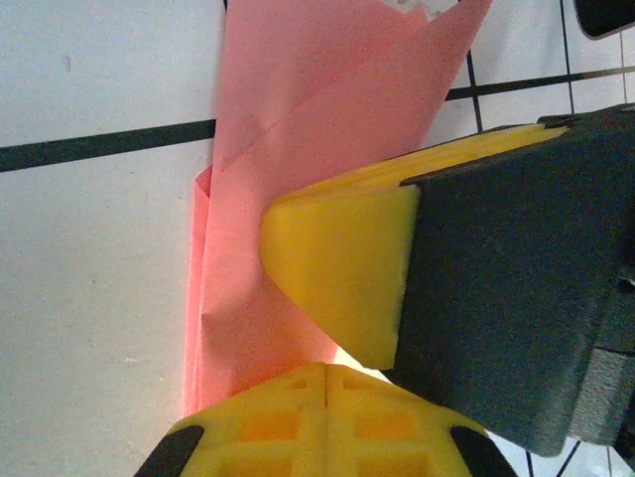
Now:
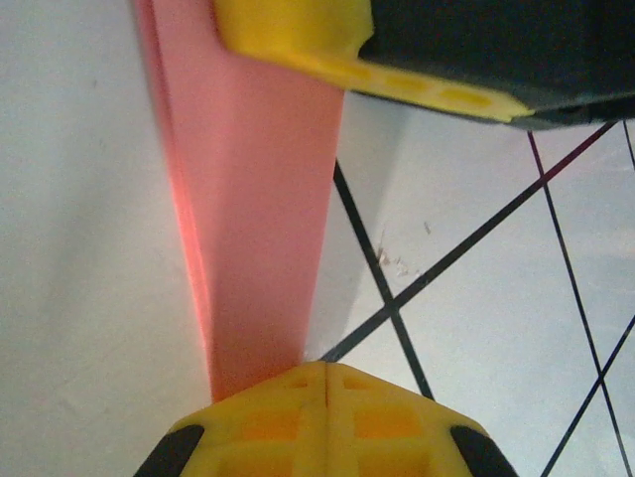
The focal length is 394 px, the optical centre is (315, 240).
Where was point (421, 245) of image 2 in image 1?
hidden
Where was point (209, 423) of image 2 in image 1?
on the gripper
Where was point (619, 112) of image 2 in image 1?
moved
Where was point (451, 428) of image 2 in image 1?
on the gripper
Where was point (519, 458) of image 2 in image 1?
out of view
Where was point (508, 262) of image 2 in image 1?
hidden
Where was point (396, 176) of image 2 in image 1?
hidden
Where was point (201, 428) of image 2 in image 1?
on the gripper
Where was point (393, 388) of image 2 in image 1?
on the gripper
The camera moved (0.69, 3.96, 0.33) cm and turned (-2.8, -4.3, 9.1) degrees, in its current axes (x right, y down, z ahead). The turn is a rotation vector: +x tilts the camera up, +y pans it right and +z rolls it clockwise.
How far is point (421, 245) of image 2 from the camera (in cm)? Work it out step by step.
Match in image 1: hidden, so can't triangulate
Depth ≈ 12.0 cm
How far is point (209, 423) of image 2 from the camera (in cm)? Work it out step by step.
Match in image 1: it moves with the camera, so can't triangulate
Depth ≈ 6.5 cm
